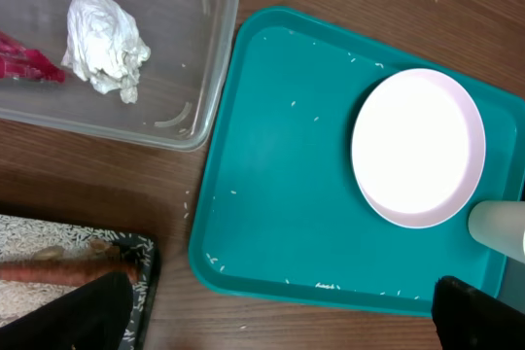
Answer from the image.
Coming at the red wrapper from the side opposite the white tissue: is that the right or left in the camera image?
left

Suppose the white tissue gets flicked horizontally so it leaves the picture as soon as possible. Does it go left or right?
left

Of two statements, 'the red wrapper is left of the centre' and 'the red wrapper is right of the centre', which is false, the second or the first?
the second

